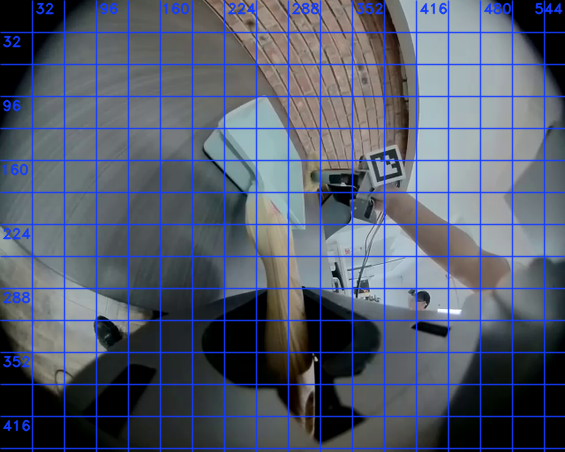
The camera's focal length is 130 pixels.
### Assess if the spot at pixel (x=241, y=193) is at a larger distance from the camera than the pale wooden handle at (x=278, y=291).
yes

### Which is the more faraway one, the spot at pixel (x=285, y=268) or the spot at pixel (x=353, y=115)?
the spot at pixel (x=353, y=115)

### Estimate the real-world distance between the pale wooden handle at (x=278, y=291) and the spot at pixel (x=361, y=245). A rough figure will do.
1640 millimetres

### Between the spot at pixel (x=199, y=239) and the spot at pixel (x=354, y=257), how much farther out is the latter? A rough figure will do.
1532 millimetres

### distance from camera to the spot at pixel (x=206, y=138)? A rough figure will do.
99 millimetres

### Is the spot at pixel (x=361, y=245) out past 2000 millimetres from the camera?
no

